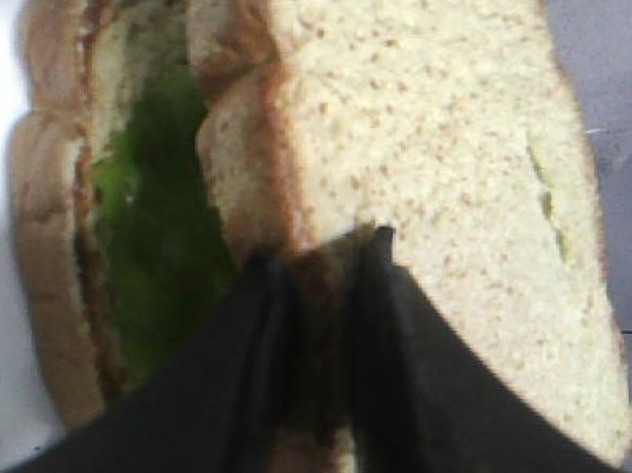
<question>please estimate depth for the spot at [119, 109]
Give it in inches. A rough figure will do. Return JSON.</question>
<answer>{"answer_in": 6}</answer>
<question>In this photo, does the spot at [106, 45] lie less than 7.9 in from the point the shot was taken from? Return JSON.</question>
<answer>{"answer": true}</answer>
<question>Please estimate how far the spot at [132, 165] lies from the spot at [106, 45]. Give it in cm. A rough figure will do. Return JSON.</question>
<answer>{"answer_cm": 2}</answer>
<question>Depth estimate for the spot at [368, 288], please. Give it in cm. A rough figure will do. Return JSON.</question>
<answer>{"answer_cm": 12}</answer>
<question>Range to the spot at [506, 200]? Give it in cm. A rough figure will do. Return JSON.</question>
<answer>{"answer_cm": 16}</answer>
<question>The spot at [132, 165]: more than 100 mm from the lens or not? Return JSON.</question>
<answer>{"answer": true}</answer>
